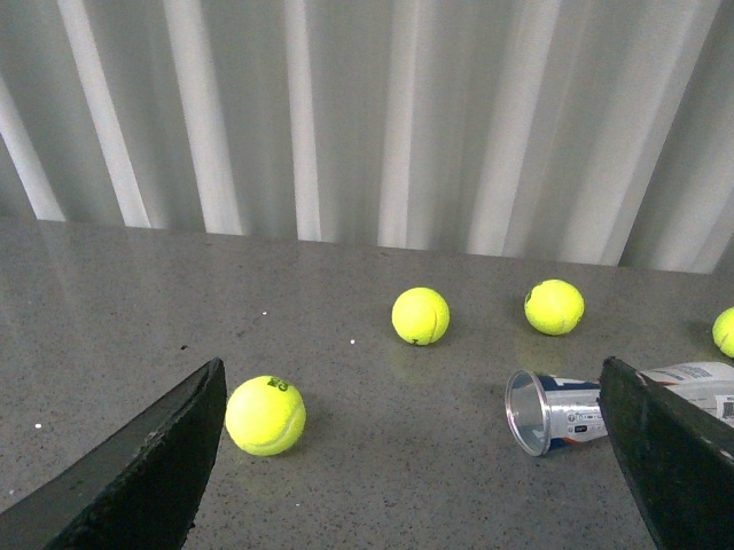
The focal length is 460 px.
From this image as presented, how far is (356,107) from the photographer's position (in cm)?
65.7

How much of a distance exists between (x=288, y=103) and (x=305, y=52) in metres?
0.083

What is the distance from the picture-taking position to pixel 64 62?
65.2 cm

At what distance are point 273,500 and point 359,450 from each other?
8.5 centimetres

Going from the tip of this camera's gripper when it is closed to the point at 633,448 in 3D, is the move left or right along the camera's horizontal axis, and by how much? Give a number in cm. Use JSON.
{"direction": "right", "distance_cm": 4.3}

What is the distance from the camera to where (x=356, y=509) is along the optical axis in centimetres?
36.3

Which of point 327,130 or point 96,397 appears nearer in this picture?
point 96,397

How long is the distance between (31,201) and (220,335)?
1.677 ft

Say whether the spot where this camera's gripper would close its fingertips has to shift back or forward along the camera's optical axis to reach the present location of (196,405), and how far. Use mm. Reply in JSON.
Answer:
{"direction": "back", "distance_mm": 18}

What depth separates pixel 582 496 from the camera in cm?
38.1

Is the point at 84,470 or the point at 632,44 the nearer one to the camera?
the point at 84,470

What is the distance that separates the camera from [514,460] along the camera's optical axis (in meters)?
0.411

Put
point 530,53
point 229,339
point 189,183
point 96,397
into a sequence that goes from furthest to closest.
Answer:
point 189,183 > point 530,53 > point 229,339 > point 96,397

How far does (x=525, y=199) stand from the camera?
2.289 ft

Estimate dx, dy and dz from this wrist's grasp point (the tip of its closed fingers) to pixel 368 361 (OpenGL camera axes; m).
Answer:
(-0.006, -0.068, -0.414)

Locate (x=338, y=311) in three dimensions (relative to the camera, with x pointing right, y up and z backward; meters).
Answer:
(-0.036, -0.038, -0.596)

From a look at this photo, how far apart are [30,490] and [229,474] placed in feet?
0.511

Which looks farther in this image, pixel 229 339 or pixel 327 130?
pixel 327 130

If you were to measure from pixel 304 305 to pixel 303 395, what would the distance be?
0.164 meters

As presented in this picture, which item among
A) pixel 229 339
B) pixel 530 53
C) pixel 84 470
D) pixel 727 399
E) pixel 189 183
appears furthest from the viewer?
pixel 189 183

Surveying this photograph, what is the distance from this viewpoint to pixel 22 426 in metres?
0.418

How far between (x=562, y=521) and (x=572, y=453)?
0.241 feet

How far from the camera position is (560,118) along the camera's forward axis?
2.098 feet

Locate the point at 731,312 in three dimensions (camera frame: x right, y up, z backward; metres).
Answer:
(0.444, -0.037, -0.552)

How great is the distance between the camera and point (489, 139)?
2.166 ft

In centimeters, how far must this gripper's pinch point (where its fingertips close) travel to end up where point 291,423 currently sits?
31.1

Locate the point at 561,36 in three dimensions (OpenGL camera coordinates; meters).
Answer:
(0.247, 0.312, -0.575)
